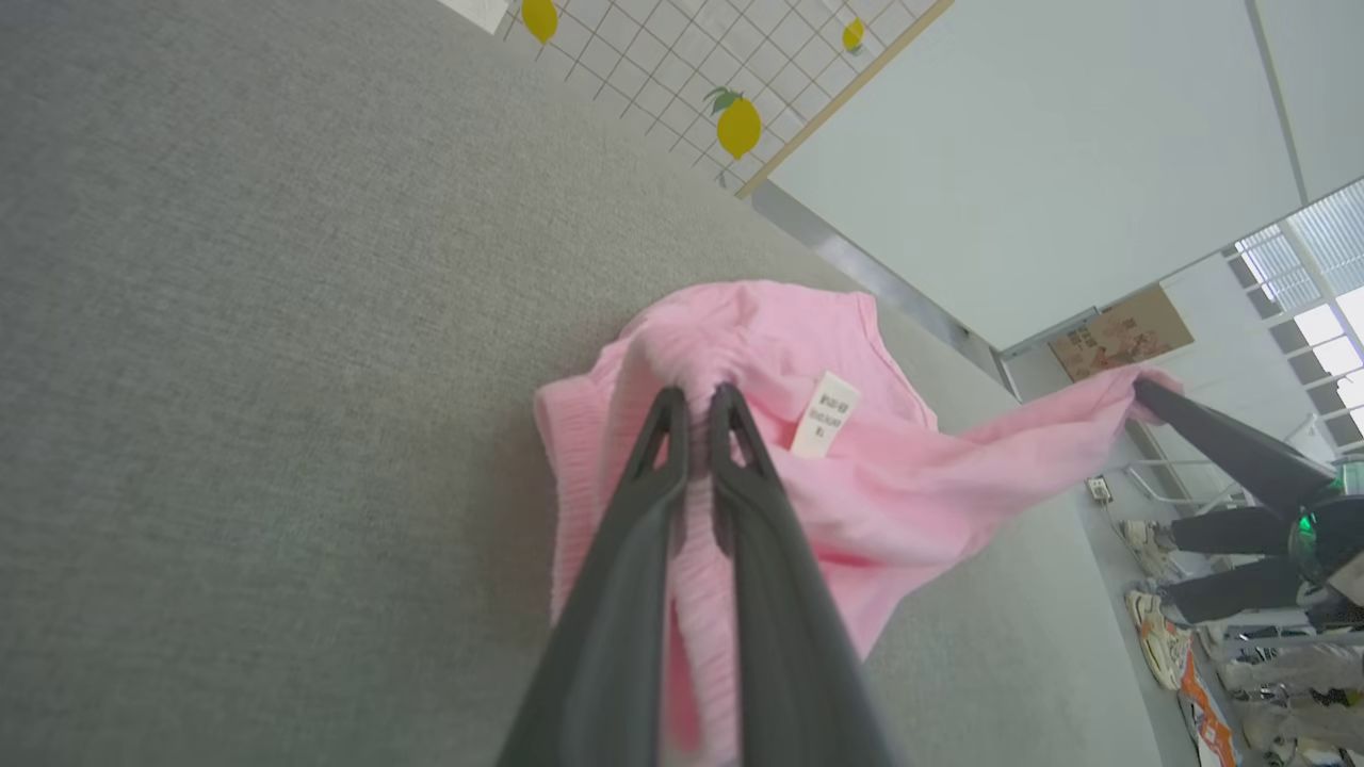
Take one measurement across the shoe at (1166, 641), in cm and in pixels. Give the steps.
Actual size ≈ 29.1 cm
Edges: (1149, 593), (1181, 684)
Size in the image = sqrt((1181 - 1149)^2 + (684 - 593)^2) = 96 px
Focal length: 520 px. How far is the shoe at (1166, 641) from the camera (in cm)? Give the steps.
Distance from the camera = focal length * actual size / size in the image = 520 * 29.1 / 96 = 157.6 cm
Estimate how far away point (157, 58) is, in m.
0.163
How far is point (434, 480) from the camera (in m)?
0.159
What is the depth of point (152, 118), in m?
0.154
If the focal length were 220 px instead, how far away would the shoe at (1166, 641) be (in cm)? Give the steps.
Distance from the camera = focal length * actual size / size in the image = 220 * 29.1 / 96 = 66.7 cm
